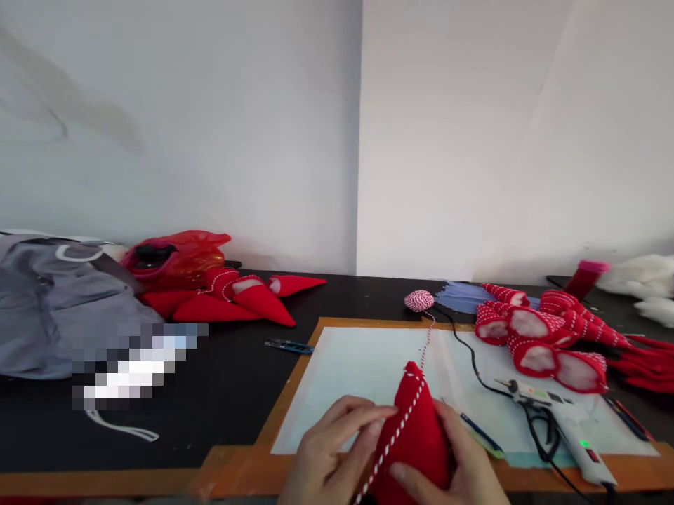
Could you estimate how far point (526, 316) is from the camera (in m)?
0.356

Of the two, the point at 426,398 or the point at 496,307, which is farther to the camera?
the point at 496,307

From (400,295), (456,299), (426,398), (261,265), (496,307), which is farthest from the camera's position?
(261,265)

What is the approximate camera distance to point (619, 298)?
554 millimetres

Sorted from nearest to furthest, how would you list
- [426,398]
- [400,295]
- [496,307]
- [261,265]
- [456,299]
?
[426,398], [496,307], [456,299], [400,295], [261,265]

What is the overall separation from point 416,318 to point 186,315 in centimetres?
49.9

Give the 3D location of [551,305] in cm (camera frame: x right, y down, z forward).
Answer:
(57.6, 19.6, 46.0)

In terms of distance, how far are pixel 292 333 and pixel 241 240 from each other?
52.1cm

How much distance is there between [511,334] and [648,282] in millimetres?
713

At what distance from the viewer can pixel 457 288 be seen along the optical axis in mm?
641

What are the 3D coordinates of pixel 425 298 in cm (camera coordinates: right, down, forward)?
(23.4, 16.3, 54.4)

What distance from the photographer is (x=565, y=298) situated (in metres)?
0.458

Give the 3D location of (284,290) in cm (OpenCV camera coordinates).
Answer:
(-12.7, 13.4, 64.4)

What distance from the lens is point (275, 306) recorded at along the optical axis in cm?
59.2

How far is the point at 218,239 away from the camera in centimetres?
83.2

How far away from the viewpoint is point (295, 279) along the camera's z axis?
2.203ft

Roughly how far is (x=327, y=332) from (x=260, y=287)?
0.789ft

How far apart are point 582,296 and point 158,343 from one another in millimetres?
1124

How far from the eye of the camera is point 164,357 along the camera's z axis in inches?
19.57

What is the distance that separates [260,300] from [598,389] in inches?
28.02

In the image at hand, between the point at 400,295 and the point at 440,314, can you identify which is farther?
the point at 400,295

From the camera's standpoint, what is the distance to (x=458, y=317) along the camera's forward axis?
516mm

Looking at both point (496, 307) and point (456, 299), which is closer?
point (496, 307)
